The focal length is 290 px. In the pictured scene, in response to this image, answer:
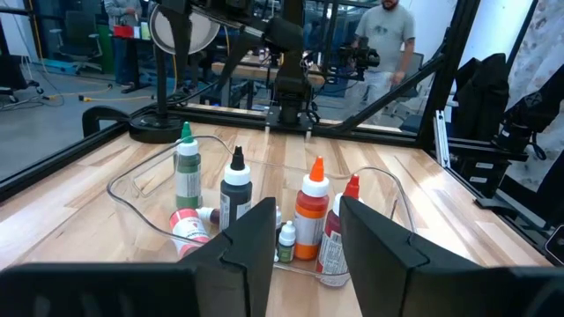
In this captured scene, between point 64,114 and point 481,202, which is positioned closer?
point 481,202

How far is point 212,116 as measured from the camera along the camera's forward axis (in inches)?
29.94

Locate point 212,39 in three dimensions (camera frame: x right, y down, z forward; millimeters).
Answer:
(-136, -232, 538)

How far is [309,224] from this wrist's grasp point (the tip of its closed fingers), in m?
0.216

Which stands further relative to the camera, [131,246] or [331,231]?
[131,246]

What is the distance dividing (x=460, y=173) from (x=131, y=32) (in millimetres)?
4228

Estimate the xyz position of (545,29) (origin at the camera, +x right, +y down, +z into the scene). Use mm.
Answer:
(2442, -1235, 2643)

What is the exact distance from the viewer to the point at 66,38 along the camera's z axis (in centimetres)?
397.9

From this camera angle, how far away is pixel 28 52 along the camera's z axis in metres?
3.725

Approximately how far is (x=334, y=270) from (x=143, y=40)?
14.772 ft

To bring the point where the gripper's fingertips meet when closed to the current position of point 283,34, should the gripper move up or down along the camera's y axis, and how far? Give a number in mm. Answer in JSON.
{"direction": "up", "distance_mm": 160}

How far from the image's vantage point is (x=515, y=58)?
2915mm

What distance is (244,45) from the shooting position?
1.018ft

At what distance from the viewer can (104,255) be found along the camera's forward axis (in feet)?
0.997

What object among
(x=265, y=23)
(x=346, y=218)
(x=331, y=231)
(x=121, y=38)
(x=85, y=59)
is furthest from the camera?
(x=85, y=59)

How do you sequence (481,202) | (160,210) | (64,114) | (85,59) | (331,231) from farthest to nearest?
(85,59) > (64,114) > (481,202) > (160,210) > (331,231)

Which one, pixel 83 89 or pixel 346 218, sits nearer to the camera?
pixel 346 218

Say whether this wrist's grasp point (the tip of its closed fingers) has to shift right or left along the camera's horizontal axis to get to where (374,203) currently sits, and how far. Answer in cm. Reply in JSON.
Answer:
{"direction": "right", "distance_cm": 14.1}

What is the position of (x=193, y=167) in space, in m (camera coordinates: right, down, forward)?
(-0.118, 0.008, 0.370)

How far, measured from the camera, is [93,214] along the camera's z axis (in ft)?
1.191

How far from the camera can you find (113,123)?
632 mm

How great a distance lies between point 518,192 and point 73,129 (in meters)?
4.279

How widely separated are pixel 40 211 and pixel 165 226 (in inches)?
6.18

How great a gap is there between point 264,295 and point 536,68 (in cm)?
366.4

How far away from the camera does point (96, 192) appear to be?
0.409 metres

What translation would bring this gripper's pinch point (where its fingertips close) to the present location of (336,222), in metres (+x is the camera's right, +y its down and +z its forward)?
(0.040, 0.040, 0.168)

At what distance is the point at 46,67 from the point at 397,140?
515.6 centimetres
